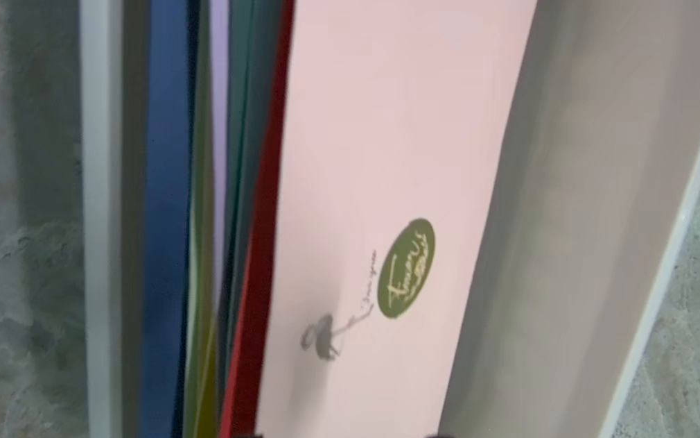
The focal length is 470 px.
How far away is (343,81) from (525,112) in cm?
10.1

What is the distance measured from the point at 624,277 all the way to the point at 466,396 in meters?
0.094

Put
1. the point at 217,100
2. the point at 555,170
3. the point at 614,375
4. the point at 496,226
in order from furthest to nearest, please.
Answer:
the point at 496,226
the point at 555,170
the point at 614,375
the point at 217,100

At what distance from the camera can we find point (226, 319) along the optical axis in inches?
4.31

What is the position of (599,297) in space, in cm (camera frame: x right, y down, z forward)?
(8.3, 2.4, 15.8)

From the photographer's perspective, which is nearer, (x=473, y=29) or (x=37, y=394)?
(x=473, y=29)

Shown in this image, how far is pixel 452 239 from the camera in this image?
16.0 cm

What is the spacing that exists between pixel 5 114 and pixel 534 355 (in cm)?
21.2

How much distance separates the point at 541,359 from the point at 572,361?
1.4 cm

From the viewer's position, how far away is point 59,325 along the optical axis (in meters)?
0.191

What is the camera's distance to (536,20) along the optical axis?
16.7 cm

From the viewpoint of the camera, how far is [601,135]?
0.157 metres

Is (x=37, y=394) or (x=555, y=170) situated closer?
(x=555, y=170)

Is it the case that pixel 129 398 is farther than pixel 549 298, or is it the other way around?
pixel 549 298

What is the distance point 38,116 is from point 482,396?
205 mm

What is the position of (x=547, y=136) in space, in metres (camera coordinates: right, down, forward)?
(0.075, -0.030, 0.177)

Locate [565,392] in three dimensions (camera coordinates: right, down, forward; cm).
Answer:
(7.7, 5.7, 17.2)

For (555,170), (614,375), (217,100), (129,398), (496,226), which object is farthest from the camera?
(496,226)

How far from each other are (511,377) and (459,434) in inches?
1.62

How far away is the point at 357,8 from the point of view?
0.103 meters

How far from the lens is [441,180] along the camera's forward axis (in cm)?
14.6

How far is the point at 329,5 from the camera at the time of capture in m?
0.097

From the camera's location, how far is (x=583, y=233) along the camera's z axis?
0.164 meters
